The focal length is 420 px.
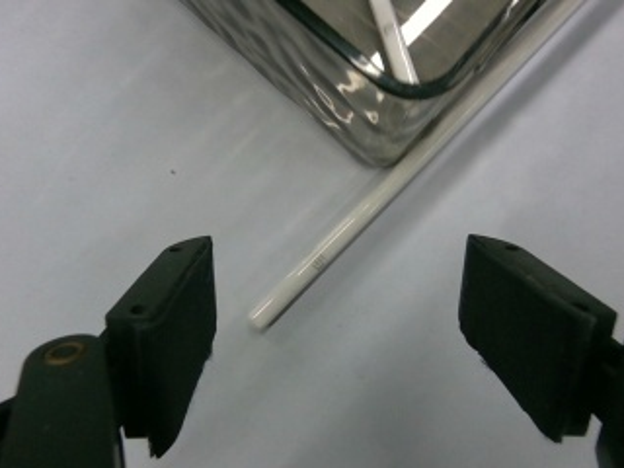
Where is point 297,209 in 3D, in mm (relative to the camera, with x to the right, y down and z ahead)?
(-6, -9, 161)

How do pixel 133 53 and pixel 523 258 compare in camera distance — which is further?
pixel 133 53

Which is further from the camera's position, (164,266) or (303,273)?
(303,273)

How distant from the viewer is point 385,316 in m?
0.157

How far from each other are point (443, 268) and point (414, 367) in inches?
1.50

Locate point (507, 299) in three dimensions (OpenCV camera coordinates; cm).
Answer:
(3.9, 1.3, 8.5)

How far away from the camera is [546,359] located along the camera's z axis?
0.074 metres

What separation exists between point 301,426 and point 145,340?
109 mm

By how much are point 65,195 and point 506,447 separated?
7.57 inches

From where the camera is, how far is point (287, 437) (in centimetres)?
15.5

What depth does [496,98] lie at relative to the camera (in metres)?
0.160

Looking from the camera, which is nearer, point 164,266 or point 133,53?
point 164,266

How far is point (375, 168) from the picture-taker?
16.1 cm

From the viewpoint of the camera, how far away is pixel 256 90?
16.6cm

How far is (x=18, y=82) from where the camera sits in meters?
0.172

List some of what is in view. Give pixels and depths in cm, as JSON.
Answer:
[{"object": "white chopstick", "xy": [295, 287], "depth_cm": 15.9}]

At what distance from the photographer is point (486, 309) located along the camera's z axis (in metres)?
0.092

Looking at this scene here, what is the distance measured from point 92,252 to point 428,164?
0.134 metres
